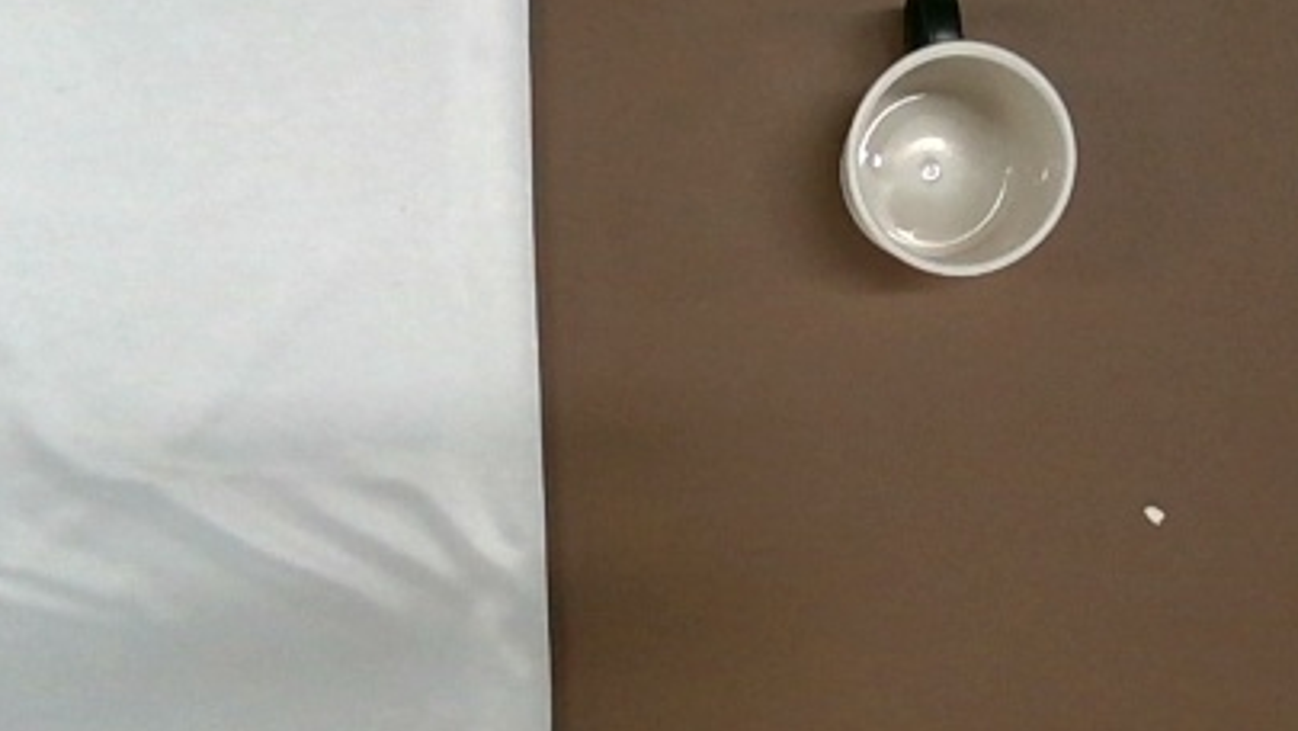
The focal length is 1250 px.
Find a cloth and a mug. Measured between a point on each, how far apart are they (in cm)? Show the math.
Cloth: at (129, 485), depth ≈ 61.3 cm
Mug: at (963, 149), depth ≈ 58.9 cm
Offset in the image plane ≈ 44.0 cm
Depth offset = 61.3 − 58.9 = 2.4 cm
Straight-line distance = √(offset in the image plane² + depth offset²) = √(44.0² + 2.4²) = 44.1 cm
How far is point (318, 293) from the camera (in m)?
0.601
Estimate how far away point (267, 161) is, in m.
0.593
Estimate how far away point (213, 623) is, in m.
0.622
